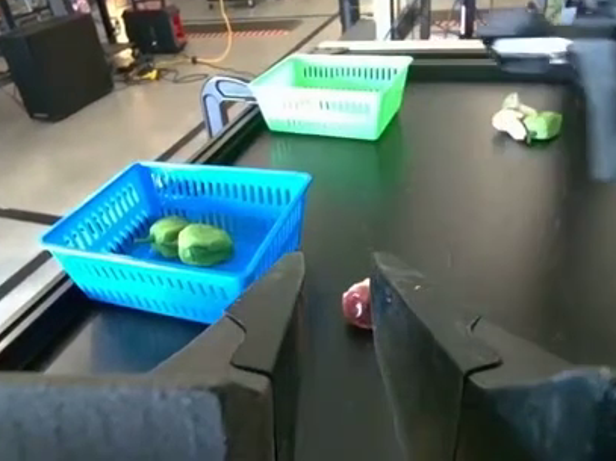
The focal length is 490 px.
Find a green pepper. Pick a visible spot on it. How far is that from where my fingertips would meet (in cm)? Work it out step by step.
Where the fingertips would meet: pixel (343, 278), depth ~ 11.0 cm
Green pepper: pixel (206, 247), depth ~ 34.5 cm
Forward = object depth - fingertip depth = 34.5 - 11.0 = 23.5 cm
Right of the fingertips ~ -7.4 cm
Down from the fingertips ~ 1.9 cm
Straight-line distance = sqrt(forward**2 + right**2 + down**2) = sqrt(23.5**2 + (-7.4)**2 + 1.9**2) = 24.7 cm
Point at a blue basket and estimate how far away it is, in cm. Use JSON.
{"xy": [239, 198], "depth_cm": 36.7}
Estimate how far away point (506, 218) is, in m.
0.366
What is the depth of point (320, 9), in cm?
506.0
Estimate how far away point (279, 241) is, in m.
0.305
